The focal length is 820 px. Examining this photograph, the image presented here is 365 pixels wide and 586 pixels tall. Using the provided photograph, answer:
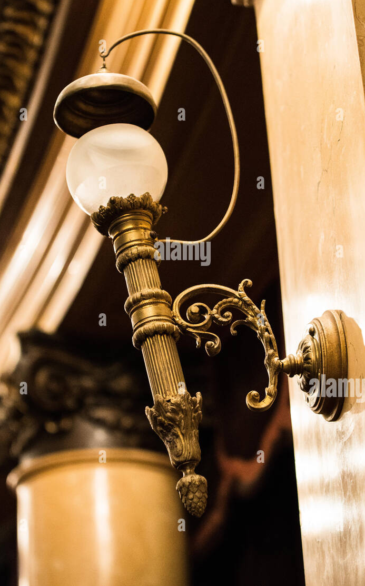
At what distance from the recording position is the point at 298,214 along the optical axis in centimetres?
182

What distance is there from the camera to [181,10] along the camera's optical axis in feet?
11.2

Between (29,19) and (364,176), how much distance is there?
12.1ft

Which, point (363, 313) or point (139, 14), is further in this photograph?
point (139, 14)

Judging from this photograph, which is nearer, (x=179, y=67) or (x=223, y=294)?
(x=223, y=294)

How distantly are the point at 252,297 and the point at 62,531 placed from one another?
166cm

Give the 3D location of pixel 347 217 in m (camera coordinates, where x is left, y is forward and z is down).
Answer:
(-0.30, 1.50, -0.14)

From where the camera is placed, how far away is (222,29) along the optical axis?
340cm

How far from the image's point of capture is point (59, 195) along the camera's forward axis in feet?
15.9

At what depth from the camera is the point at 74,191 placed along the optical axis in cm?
153

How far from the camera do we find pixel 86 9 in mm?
4310

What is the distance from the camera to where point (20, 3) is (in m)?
4.59

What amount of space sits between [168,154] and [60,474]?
2.02 meters

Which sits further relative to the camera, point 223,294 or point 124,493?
point 124,493

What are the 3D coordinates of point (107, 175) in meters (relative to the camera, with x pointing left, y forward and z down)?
(0.14, 1.50, -0.22)

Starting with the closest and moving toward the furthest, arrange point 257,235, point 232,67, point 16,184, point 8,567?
point 232,67 < point 257,235 < point 16,184 < point 8,567

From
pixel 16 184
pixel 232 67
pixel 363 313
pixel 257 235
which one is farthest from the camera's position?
pixel 16 184

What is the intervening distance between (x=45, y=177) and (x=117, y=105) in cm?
342

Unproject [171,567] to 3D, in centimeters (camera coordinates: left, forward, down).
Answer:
(6, 444, 148)

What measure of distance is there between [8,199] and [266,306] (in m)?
1.96

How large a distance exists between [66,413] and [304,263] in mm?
3370

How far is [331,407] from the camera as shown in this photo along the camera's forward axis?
1516 mm

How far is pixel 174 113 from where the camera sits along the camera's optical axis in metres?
3.77
